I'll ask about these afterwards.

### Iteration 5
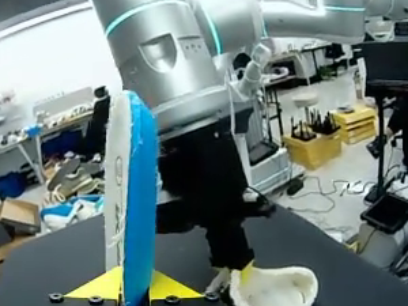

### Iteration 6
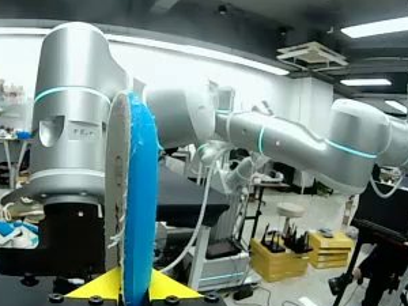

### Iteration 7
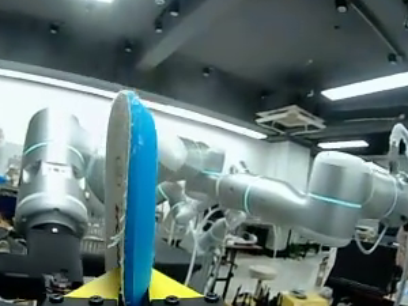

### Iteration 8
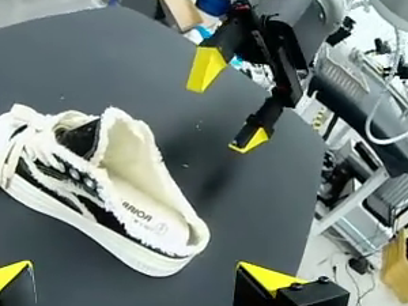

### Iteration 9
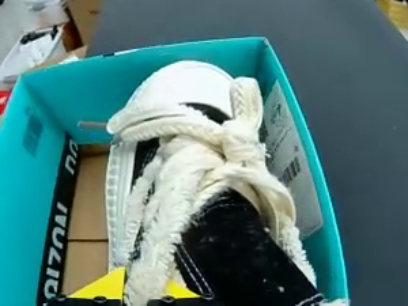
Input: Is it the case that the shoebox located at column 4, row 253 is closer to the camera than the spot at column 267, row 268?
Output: No
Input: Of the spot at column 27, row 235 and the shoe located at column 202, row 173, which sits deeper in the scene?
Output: The spot at column 27, row 235
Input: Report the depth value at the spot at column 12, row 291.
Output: 0.15 m
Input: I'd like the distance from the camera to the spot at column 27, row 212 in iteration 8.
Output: 0.25 m
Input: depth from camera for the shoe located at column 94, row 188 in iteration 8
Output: 0.21 m
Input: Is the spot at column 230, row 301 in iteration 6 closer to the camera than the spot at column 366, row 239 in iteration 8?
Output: No
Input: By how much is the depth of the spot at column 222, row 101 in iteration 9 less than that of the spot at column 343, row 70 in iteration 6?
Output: 5.09 m
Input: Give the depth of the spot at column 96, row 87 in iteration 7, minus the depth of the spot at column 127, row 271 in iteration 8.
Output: 4.20 m
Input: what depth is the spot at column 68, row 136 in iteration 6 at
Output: 0.27 m
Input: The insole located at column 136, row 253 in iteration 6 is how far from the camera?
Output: 0.09 m
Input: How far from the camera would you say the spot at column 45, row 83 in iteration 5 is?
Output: 4.03 m
